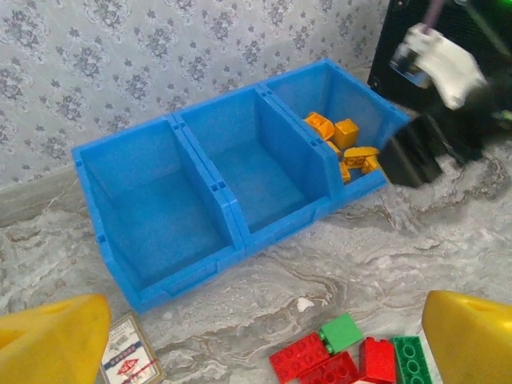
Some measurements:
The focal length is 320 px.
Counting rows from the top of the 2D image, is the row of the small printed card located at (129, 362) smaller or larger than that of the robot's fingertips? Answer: larger
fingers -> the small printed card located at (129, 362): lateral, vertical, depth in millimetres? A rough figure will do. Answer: left 155, down 261, forward 170
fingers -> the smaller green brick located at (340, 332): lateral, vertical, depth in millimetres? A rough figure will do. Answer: right 90, down 231, forward 190
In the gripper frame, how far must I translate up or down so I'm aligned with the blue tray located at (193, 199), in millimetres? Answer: down 163
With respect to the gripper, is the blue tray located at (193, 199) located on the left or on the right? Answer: left
